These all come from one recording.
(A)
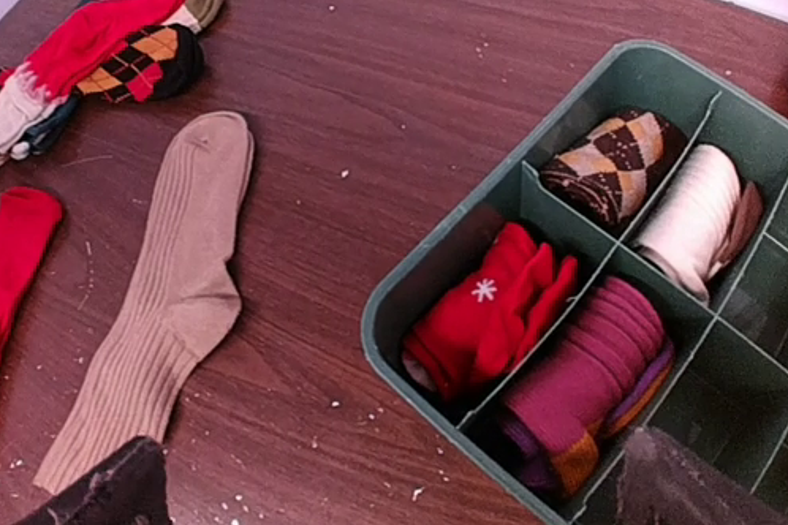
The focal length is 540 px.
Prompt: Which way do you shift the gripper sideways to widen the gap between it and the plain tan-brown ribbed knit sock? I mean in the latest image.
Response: right

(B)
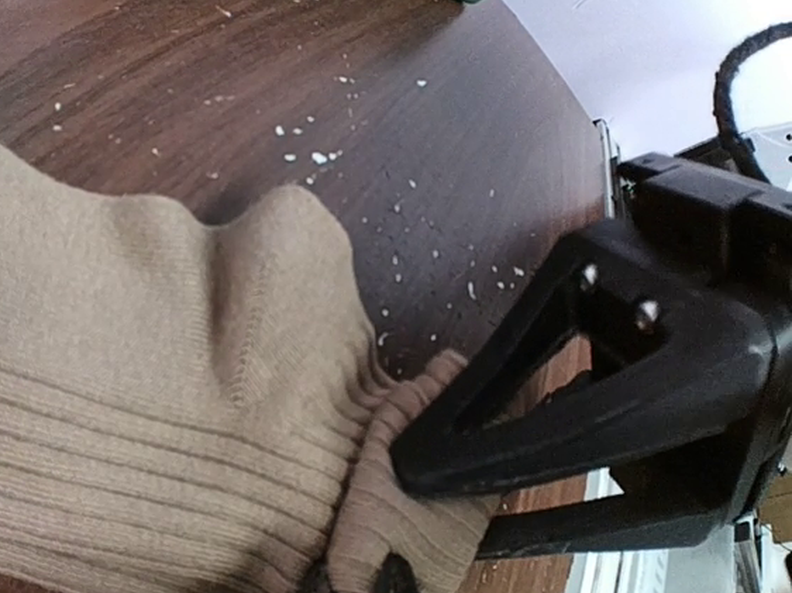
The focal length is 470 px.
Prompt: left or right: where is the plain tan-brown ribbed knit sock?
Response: left

